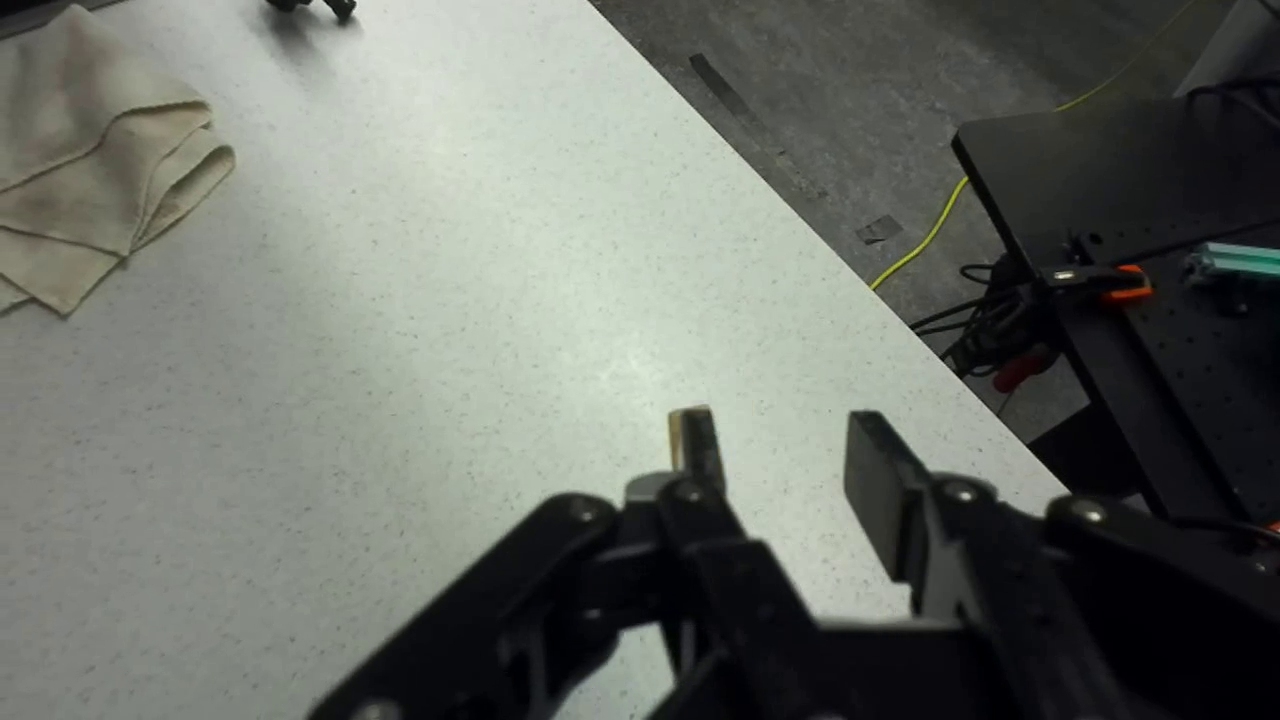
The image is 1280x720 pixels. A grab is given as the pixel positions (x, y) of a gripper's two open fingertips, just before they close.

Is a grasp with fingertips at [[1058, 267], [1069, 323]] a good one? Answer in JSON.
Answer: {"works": true}

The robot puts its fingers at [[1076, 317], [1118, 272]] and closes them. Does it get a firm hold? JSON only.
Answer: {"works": false, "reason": "slips"}

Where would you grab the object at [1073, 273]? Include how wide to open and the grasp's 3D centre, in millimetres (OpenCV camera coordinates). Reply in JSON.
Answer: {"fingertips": [[1062, 261], [1075, 328]], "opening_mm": 64, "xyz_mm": [332, -52, 573]}

